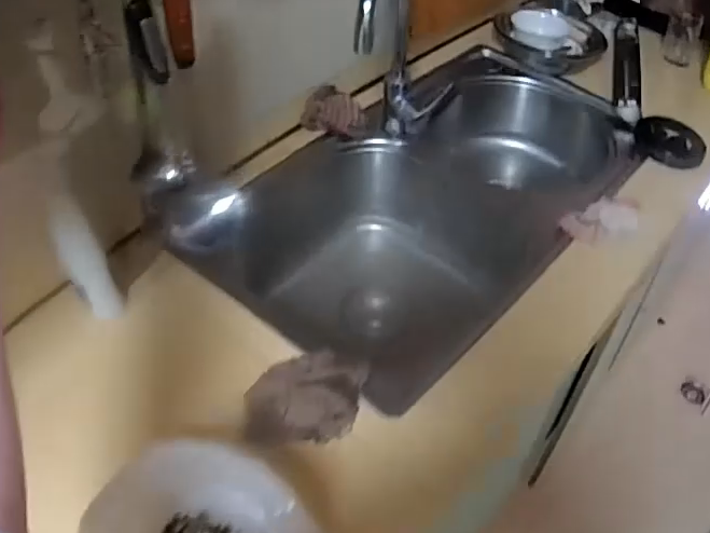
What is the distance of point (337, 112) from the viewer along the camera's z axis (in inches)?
42.29

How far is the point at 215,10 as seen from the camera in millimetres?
863

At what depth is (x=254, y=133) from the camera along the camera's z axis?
106.4cm

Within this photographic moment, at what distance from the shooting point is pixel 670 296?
1.886 meters

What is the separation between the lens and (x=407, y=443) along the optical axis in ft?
2.249
